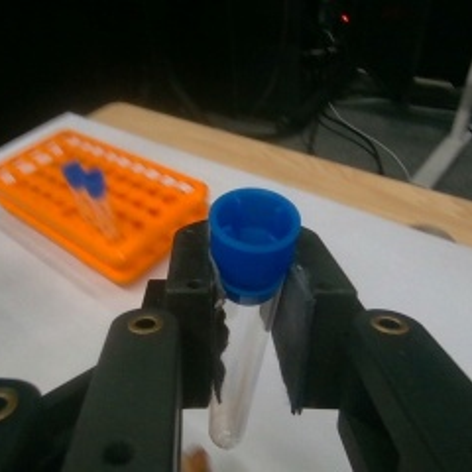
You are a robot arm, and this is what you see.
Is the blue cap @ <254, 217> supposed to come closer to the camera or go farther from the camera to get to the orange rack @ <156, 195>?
farther
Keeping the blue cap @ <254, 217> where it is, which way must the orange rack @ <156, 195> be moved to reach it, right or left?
right
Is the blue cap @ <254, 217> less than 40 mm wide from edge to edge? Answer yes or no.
yes
